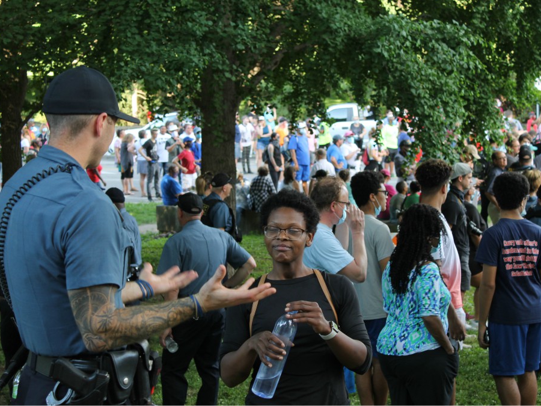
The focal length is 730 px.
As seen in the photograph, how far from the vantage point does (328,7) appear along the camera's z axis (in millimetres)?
9082

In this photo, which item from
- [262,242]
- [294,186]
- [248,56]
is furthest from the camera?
[294,186]

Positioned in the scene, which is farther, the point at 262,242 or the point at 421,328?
the point at 262,242

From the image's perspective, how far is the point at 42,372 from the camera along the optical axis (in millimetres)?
2610

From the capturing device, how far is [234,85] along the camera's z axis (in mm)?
11636

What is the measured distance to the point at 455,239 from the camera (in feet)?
24.9

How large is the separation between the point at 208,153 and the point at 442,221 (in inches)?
289

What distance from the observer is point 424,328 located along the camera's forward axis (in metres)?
4.48

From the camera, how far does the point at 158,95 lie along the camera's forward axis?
11767mm

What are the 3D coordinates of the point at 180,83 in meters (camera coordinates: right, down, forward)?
(-1.06, -1.40, 8.57)

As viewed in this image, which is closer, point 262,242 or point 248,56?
point 248,56

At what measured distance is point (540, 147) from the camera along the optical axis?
49.4ft

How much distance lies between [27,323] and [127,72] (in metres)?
5.33

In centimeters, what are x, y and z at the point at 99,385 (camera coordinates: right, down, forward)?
(-60, 64, 258)

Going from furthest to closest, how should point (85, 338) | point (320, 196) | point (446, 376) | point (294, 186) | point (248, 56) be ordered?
point (294, 186) → point (248, 56) → point (320, 196) → point (446, 376) → point (85, 338)

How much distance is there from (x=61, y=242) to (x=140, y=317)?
37 centimetres

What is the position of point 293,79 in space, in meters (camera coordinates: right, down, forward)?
(0.39, -2.07, 12.24)

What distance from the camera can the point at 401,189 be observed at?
13.6m

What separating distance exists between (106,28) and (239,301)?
6788 mm

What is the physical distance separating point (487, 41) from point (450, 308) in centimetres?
707

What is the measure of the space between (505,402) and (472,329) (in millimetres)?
3153

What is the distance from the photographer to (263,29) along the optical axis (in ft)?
30.4
